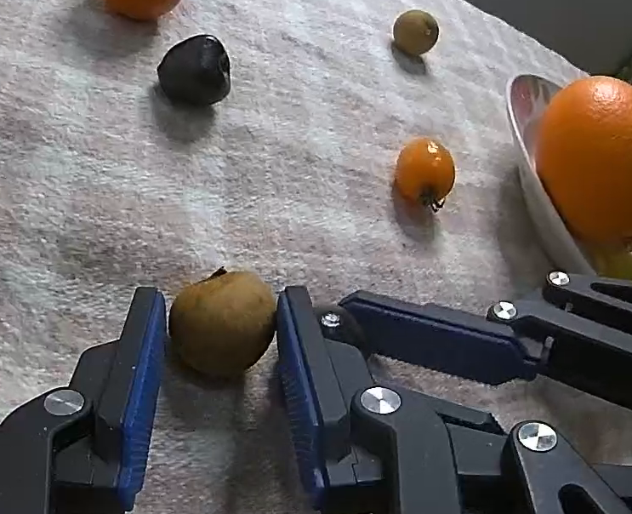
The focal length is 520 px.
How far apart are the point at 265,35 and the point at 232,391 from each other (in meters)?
0.16

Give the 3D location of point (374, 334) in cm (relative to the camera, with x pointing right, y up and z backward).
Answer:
(1.7, -2.2, -14.8)

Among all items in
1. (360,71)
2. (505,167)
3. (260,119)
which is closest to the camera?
(260,119)

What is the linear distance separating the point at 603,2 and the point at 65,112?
3.057 feet

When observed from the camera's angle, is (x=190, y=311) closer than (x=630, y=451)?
Yes

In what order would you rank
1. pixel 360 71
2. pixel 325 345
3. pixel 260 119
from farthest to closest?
pixel 360 71
pixel 260 119
pixel 325 345

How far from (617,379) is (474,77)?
233mm

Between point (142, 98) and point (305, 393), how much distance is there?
123mm

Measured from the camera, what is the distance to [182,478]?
114 mm

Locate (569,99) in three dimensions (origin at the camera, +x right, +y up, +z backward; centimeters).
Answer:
(10.9, 6.0, -19.5)

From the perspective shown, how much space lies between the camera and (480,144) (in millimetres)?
268

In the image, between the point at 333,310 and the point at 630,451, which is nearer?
the point at 333,310

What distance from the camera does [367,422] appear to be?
0.08 meters

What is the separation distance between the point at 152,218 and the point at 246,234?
3.0 cm

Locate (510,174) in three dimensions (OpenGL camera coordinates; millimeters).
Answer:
(106, 40, -268)

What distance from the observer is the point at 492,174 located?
25.7 centimetres

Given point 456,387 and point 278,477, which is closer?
point 278,477

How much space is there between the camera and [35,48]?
0.15 metres

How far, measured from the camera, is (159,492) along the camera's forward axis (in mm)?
109

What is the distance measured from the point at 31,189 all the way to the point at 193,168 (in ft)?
0.17

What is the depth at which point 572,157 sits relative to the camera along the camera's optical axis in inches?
7.40

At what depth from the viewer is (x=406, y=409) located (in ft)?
0.28

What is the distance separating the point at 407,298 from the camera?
0.590 feet
